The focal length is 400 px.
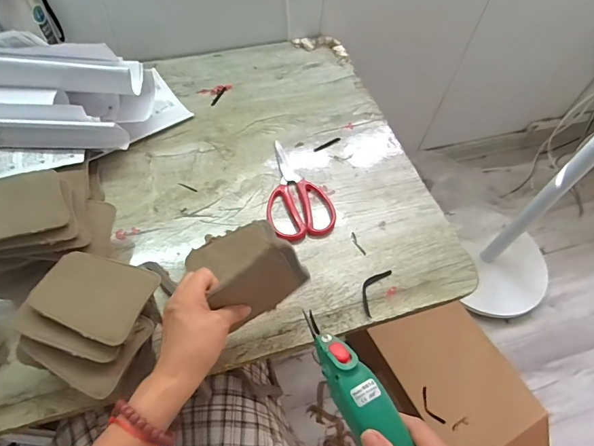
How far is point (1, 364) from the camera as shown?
1.453ft

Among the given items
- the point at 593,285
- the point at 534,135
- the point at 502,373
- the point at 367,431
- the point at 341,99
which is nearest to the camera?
the point at 367,431

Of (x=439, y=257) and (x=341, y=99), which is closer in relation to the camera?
(x=439, y=257)

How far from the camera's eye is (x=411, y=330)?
96.8 cm

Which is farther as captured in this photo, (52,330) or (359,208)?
(359,208)

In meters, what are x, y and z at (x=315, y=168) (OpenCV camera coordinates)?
(0.029, -0.090, 0.651)

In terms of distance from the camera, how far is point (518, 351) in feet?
3.561

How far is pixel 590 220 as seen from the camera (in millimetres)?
1379

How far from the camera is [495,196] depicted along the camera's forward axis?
1.373 metres

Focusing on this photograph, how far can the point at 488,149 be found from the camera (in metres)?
1.479

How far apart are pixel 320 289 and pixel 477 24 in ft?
2.797

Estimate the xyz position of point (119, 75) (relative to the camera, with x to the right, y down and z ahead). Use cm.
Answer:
(-26.3, -21.9, 57.8)

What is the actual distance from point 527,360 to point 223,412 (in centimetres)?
93.0

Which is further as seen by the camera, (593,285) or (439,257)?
(593,285)

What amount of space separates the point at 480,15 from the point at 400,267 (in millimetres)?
767

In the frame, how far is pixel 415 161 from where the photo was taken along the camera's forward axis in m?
1.381

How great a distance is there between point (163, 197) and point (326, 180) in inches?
10.01

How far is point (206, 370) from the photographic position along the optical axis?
0.370 m

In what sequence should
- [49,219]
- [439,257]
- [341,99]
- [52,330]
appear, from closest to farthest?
[52,330]
[49,219]
[439,257]
[341,99]

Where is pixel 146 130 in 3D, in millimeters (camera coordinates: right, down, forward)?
(-258, -158, 671)

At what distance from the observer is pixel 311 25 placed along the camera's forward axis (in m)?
0.845

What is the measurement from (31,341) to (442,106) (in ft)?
3.867

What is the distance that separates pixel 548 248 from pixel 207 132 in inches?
44.72
